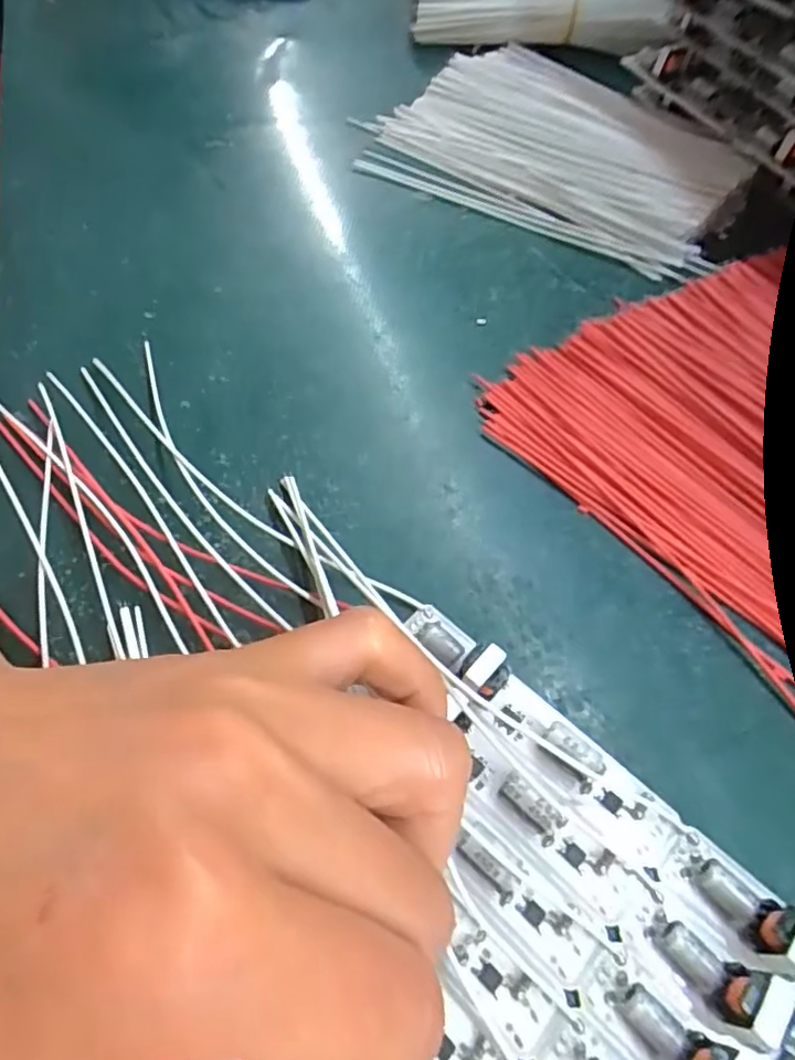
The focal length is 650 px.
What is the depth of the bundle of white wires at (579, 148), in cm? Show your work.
Edge pixels: (359, 125), (701, 249)
True span: about 15.1 cm
Span in pixels = sqrt((701 - 359)^2 + (249 - 125)^2) = 364 px
Depth = focal length * true span / span in pixels = 650 * 15.1 / 364 = 27.0 cm
